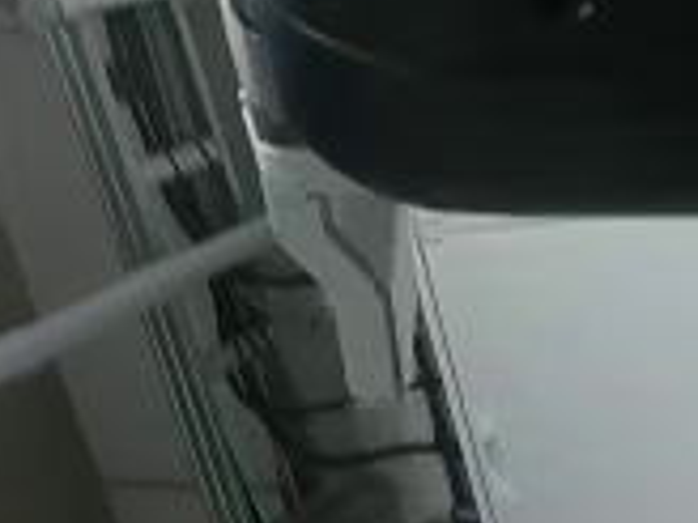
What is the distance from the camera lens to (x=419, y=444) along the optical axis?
206.2cm

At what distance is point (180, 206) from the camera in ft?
6.56

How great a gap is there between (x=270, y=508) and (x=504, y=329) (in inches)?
25.92

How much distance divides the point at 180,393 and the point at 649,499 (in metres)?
0.74

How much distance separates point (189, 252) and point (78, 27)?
0.35 m

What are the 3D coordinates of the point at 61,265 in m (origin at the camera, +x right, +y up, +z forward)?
(-0.510, -0.010, 2.437)

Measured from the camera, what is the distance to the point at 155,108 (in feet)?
6.49

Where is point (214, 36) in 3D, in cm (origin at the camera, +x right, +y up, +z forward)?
(-19.6, 33.6, 200.1)

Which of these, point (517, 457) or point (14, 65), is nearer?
point (517, 457)

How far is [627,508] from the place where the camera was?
1.62 m

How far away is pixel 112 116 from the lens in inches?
75.86

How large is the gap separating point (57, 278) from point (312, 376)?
62.4cm

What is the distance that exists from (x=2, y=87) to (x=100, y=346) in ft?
1.65

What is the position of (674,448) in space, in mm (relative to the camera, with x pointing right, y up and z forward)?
(397, -230, 1542)

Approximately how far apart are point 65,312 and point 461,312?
0.51 m

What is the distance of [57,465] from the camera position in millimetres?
2649

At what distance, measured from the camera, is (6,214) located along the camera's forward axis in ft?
8.17

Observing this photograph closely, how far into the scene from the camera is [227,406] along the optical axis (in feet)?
6.76

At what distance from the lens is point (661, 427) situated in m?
1.54
